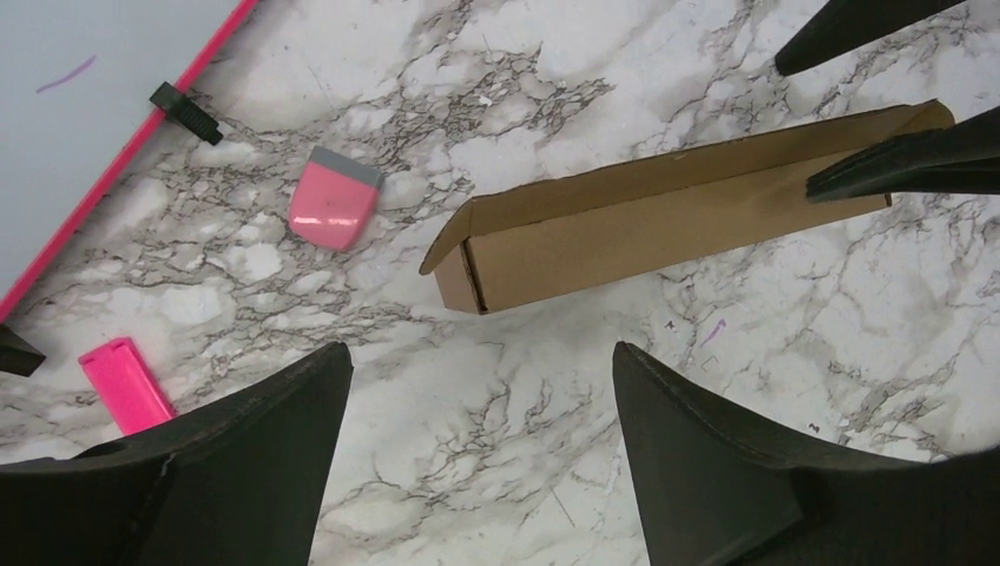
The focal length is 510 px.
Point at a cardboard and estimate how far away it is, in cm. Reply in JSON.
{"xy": [543, 241], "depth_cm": 19.5}
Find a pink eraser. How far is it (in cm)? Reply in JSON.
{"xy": [116, 370], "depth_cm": 27.5}
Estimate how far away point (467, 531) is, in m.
0.32
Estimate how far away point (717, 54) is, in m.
0.37
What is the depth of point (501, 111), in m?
0.33
